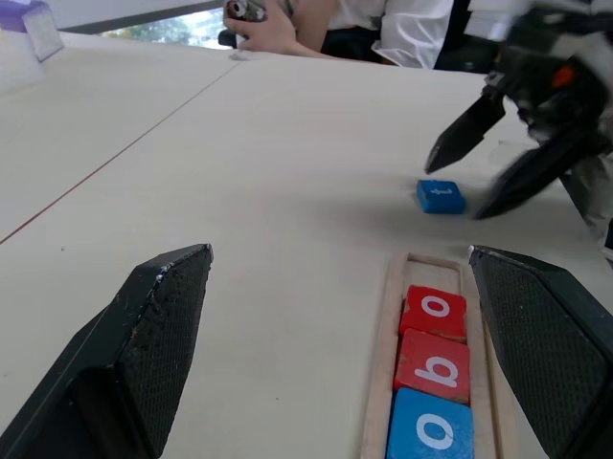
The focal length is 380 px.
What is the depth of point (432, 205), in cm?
27.8
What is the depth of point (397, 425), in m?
0.150
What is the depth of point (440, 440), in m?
0.146
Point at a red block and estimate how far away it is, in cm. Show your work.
Location: (433, 362)
Edge pixels: (399, 359), (468, 372)
Size in pixels = sqrt((468 - 399)**2 + (372 - 359)**2) = 70 px
Physical size ~ 3.1 cm
Distance = focal length * physical size / size in pixels = 380 * 3.1 / 70 = 16.8 cm
